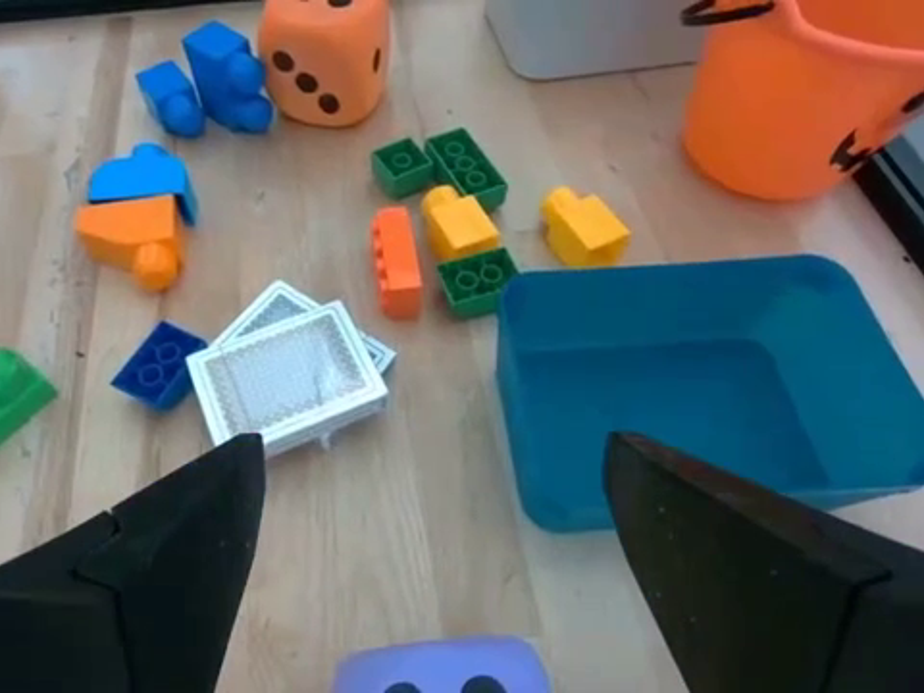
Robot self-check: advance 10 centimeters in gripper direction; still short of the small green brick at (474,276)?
yes
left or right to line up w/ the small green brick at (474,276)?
Right, as far as I can tell.
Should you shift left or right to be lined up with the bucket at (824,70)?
Right, no doubt.
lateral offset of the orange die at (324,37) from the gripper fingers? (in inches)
Close to 1.7 inches left.
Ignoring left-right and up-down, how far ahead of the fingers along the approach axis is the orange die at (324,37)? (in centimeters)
Looks like 37.1 centimeters.
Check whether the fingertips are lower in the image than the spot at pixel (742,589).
No.
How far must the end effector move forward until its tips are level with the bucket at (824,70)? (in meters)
It's 0.261 meters.
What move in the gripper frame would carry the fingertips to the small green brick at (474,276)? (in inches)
Go 2.0 inches right, 1.3 inches down and 10.7 inches forward.
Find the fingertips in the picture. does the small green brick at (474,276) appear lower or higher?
The small green brick at (474,276) is higher in the picture.
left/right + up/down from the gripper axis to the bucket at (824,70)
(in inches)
The in-plane displacement from the gripper axis to the bucket at (824,70) amounts to 9.0 inches right and 3.2 inches up.
